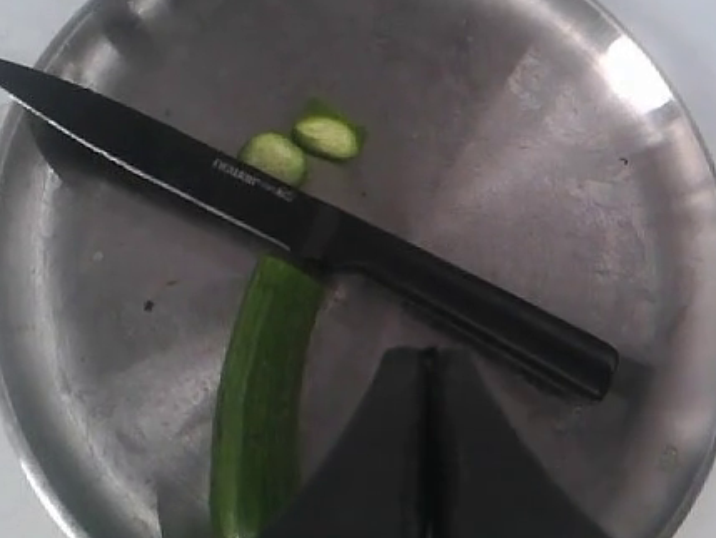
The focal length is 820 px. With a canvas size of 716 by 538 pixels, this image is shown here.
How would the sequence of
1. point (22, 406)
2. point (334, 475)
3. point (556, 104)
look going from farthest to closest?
point (556, 104), point (22, 406), point (334, 475)

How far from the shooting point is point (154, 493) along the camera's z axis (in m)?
0.259

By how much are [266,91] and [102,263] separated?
0.081 m

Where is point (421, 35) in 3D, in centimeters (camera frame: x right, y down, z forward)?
(2.4, -9.0, 30.9)

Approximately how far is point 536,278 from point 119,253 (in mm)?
145

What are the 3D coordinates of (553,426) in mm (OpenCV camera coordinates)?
(68, 55, 289)

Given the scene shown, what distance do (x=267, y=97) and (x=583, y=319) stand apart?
140mm

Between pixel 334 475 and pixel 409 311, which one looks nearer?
pixel 334 475

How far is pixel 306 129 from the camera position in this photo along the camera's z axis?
0.935 ft

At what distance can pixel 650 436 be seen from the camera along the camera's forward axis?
29.2 centimetres

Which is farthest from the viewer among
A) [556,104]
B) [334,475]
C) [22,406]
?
[556,104]

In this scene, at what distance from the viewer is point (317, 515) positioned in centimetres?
7.8

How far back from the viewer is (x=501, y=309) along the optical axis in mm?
287

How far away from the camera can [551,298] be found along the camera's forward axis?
0.299 m

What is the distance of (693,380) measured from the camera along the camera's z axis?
0.979ft

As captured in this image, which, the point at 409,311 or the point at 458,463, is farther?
the point at 409,311

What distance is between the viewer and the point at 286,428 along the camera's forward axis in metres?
0.260

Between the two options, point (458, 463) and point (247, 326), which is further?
point (247, 326)

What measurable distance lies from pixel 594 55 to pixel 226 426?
19.9cm

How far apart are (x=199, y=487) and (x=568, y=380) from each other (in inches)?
4.98

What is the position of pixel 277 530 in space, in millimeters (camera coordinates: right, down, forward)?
(-7, 23, 76)

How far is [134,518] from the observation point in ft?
0.835

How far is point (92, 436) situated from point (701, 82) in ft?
0.900
